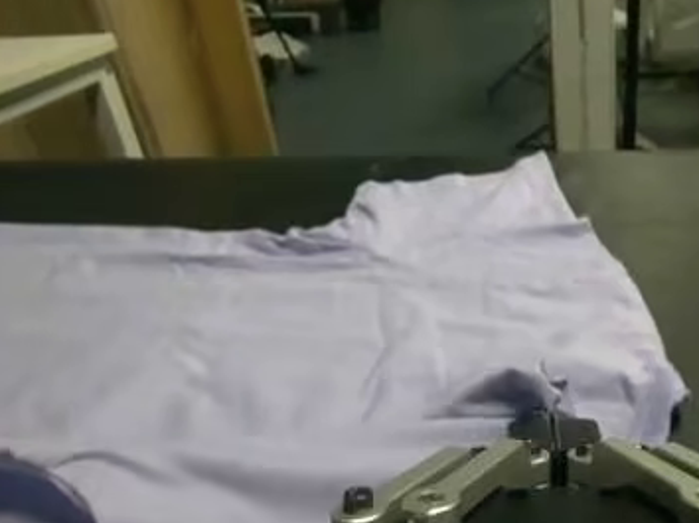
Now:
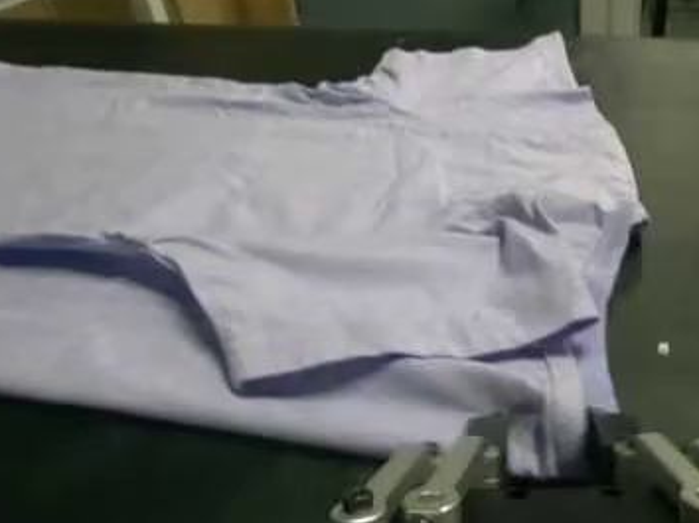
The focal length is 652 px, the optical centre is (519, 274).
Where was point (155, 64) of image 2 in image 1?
[104, 207]
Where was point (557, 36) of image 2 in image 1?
[542, 156]
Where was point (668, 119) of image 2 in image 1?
[669, 248]
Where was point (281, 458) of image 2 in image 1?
out of view
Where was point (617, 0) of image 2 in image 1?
[590, 96]
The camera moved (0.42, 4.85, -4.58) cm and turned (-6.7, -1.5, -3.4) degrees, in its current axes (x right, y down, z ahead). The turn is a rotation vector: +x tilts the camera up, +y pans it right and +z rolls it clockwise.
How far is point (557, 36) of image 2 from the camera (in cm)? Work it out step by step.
Match in image 1: (542, 156)
Lens distortion: small
With the camera's turn undone = (542, 156) rotated by (6.7, 1.5, 3.4) degrees = (570, 77)
Disparity in y = 77 - 36 = 41 px
Pixels from centre = 77 - 274 = -197 px
Depth = (focal length * move down - pixels from centre * move ahead) / disparity = (652 * 4.85 - (-197) * (-4.58)) / 41 = (3162.2 - 902.26) / 41 = 2259.94 / 41 = 55.1 cm
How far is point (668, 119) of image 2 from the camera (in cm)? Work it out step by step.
Match in image 1: (669, 248)
Lens distortion: small
With the camera's turn undone = (669, 248) rotated by (6.7, 1.5, 3.4) degrees = (692, 180)
Disparity in y = 180 - 119 = 61 px
Pixels from centre = 180 - 274 = -94 px
Depth = (focal length * move down - pixels from centre * move ahead) / disparity = (652 * 4.85 - (-94) * (-4.58)) / 61 = (3162.2 - 430.52) / 61 = 2731.68 / 61 = 44.8 cm
